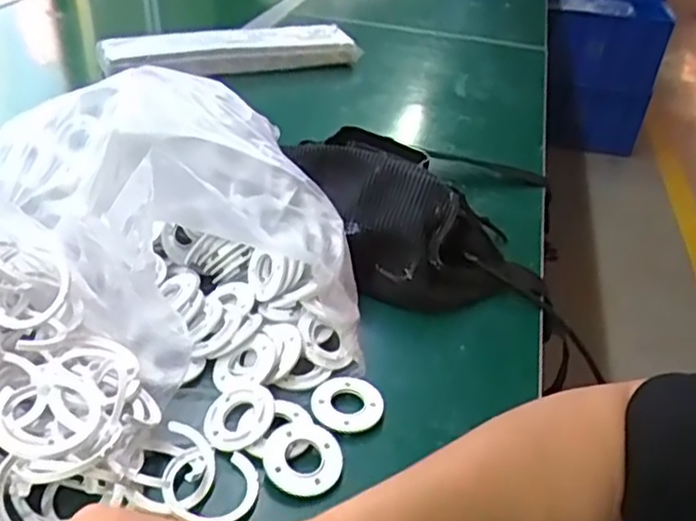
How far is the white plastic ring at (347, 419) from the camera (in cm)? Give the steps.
Edge pixels: (310, 405), (384, 405)
Physical span ≈ 4.7 cm
Span in the image = 384 - 310 = 74 px
Focal length ≈ 670 px
Depth = focal length × physical span / span in the image = 670 × 4.7 / 74 = 42.6 cm
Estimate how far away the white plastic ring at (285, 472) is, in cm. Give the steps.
Edge pixels: (262, 459), (342, 459)
Physical span ≈ 4.6 cm
Span in the image = 342 - 262 = 80 px
Depth = focal length × physical span / span in the image = 670 × 4.6 / 80 = 38.5 cm
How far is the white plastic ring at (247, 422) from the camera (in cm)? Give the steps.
Edge pixels: (204, 417), (273, 417)
Physical span ≈ 4.2 cm
Span in the image = 273 - 204 = 69 px
Depth = focal length × physical span / span in the image = 670 × 4.2 / 69 = 40.8 cm
